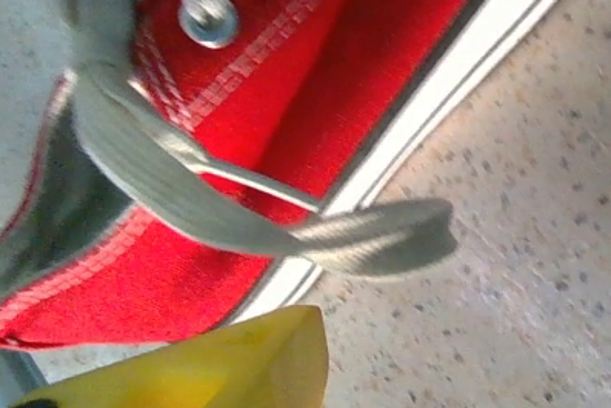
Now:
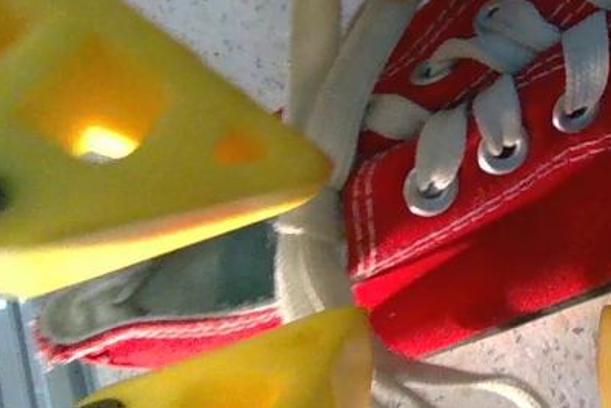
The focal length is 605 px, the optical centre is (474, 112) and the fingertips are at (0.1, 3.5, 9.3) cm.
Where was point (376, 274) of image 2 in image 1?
[199, 126]
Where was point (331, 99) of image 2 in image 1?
out of view
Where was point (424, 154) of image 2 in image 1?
out of view
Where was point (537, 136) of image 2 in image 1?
out of view
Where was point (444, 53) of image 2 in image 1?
out of view
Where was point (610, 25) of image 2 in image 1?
out of view
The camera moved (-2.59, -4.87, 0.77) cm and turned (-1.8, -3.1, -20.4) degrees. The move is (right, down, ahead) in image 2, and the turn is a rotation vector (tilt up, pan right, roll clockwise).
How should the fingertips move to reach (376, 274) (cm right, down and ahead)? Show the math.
Same point in image 1: (199, 126)
Lens distortion: small
Corrected for the turn = (199, 126) rotated by (1.8, 3.1, 20.4) degrees = (252, 18)
Parallax in y = 18 − 274 = -256 px
Pixels from centre = 18 − 112 = -94 px
Depth = (focal length × move down − pixels from centre × move ahead) ÷ parallax = (605 × (-4.87) − (-94) × 0.77) ÷ (-256) = (-2946.35 − (-72.38)) ÷ (-256) = -2873.97 ÷ (-256) = 11.2 cm
Right of the camera = (x − centre x) × depth ÷ focal length = (376 − 474) × 11.2 ÷ 605 = -1.8 cm
Down from the camera = (y − centre y) × depth ÷ focal length = (274 − 112) × 11.2 ÷ 605 = 3.0 cm
From the fingertips = (right, down, depth) − fingertips = (-1.8, 3.0, 11.2) − (0.1, 3.5, 9.3) = (-1.9, -0.5, 1.9) cm
Between the fingers? no
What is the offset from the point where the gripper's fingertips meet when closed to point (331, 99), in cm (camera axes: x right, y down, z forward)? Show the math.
Same point in image 1: out of view, so can't triangulate
Depth ≈ 10.6 cm
Right of the camera = (x − centre x) × depth ÷ focal length = (331 − 474) × 10.6 ÷ 605 = -2.5 cm
Down from the camera = (y − centre y) × depth ÷ focal length = (99 − 112) × 10.6 ÷ 605 = -0.2 cm
From the fingertips = (right, down, depth) − fingertips = (-2.5, -0.2, 10.6) − (0.1, 3.5, 9.3) = (-2.6, -3.7, 1.3) cm
Between the fingers? no
